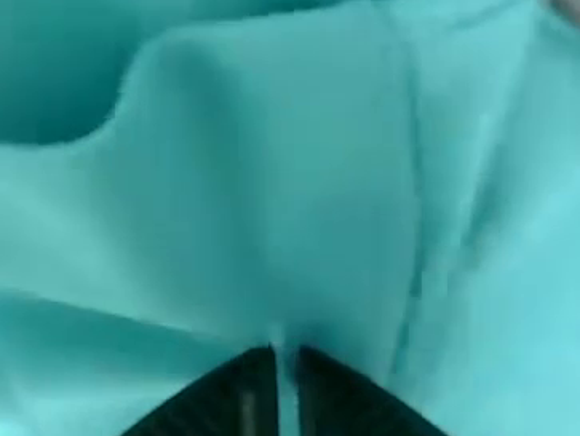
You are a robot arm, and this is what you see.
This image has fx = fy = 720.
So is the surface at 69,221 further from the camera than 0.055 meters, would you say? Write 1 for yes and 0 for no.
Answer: 1
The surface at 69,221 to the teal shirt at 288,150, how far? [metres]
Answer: 0.040
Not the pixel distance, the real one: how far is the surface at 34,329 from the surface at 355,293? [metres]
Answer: 0.062
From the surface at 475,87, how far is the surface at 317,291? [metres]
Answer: 0.046
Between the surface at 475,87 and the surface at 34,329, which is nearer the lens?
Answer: surface at 475,87
